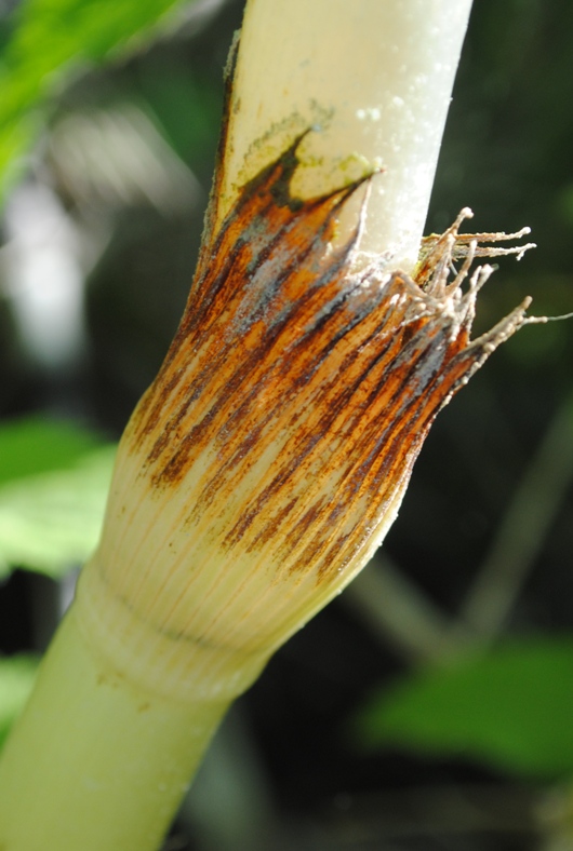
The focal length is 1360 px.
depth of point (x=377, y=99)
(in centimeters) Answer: About 5.4 cm.
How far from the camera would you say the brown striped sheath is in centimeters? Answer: Its depth is about 5.7 cm.
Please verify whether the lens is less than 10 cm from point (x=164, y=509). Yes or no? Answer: Yes.
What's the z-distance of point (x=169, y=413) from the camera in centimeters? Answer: Close to 5.9 cm.
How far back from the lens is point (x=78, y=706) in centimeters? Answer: That's 6.7 cm.
